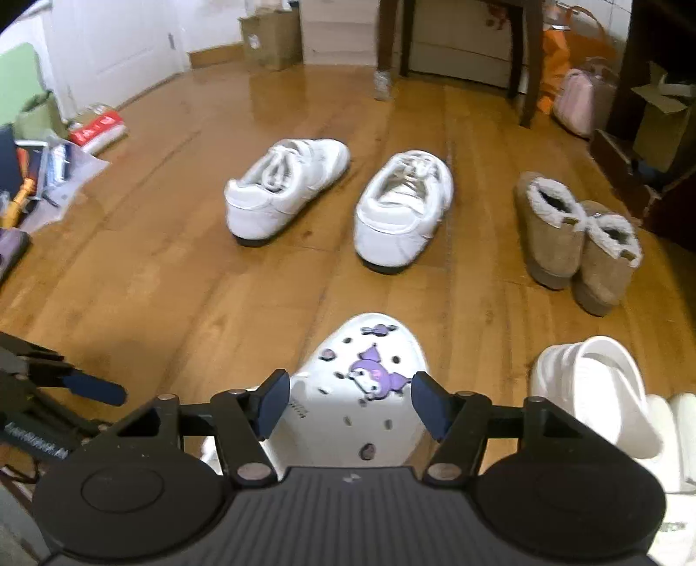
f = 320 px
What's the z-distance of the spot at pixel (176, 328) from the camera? about 33.8 cm
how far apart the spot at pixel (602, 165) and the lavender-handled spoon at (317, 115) no lavender-handled spoon visible
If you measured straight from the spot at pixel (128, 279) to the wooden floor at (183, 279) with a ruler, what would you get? about 10.0 cm
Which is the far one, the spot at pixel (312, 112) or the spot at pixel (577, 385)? the spot at pixel (312, 112)
